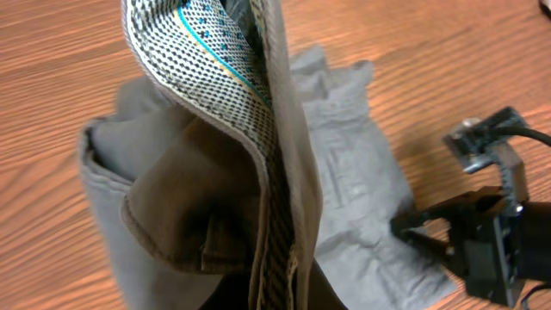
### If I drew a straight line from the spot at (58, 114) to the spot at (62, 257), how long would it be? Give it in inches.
5.4 inches

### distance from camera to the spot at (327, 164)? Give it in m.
0.298 metres

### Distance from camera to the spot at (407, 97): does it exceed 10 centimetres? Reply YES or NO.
YES

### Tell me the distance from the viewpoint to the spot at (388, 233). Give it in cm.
29.5 centimetres

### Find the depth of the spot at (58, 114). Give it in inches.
10.6 inches

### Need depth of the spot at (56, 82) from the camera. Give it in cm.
27.0 centimetres

